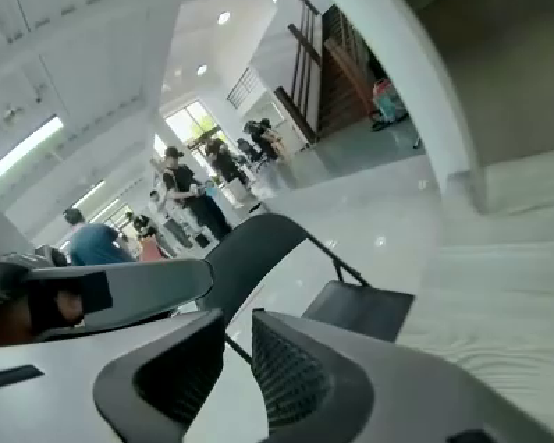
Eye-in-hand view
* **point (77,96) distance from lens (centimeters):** 152.8
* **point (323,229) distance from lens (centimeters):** 207.1
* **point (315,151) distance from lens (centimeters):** 359.8
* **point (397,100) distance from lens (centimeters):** 198.5
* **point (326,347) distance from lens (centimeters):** 7.2
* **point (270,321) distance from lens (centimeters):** 9.6
